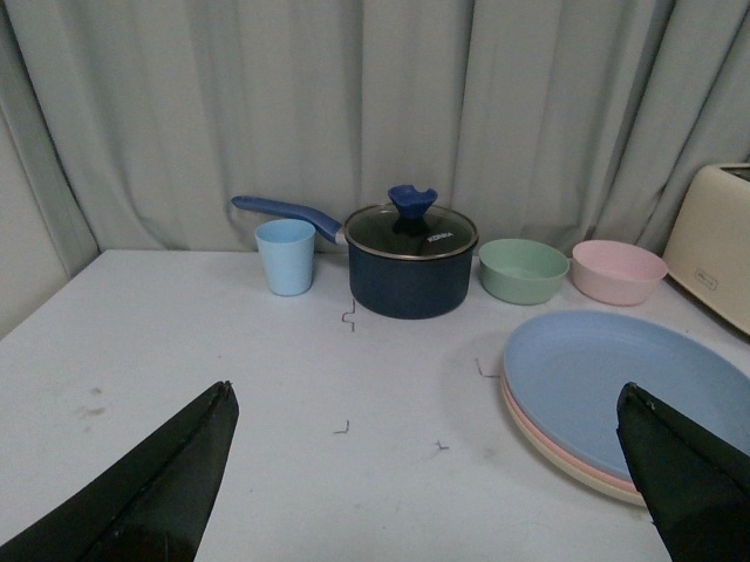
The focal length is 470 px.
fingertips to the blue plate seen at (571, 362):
0.442 meters
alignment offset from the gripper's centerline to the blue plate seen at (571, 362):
right 0.199 meters / down 0.245 meters
